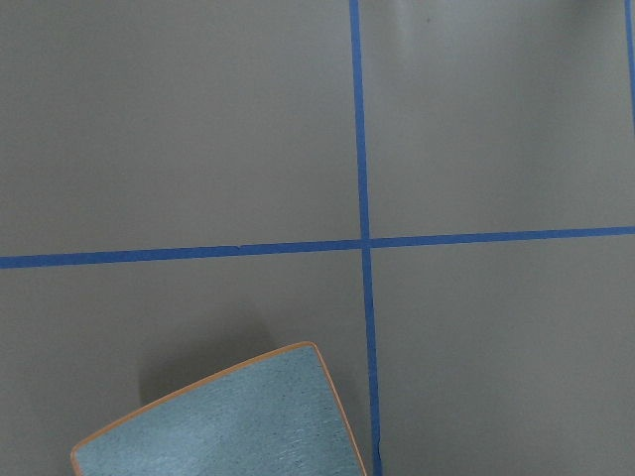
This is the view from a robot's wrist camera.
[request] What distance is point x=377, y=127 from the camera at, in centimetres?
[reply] It's roughly 49.7 cm from the lens.
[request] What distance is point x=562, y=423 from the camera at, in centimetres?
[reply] It's roughly 55.7 cm from the lens.
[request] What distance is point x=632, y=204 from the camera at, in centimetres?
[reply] It's roughly 60.2 cm from the lens.
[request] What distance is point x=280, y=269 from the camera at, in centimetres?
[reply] It's roughly 46.1 cm from the lens.
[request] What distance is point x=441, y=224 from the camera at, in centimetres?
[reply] It's roughly 51.7 cm from the lens.
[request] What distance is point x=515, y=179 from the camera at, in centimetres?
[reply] It's roughly 54.8 cm from the lens.
